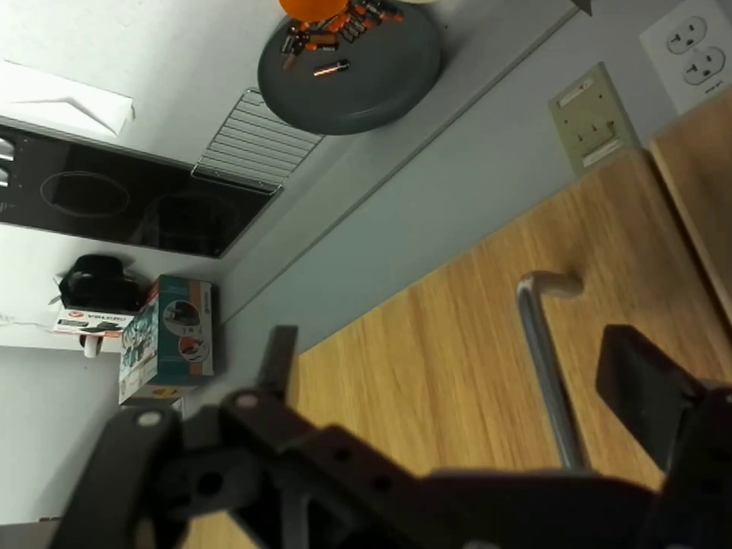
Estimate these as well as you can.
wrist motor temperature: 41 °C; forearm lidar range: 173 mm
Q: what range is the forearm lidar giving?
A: the forearm lidar reads 173 mm.
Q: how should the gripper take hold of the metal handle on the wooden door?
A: grip the bar and pull gently
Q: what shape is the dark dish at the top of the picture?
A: it's round.
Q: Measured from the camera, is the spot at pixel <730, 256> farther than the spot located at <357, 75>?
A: No
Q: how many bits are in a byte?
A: eight bits
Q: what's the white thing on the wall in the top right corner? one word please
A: outlet
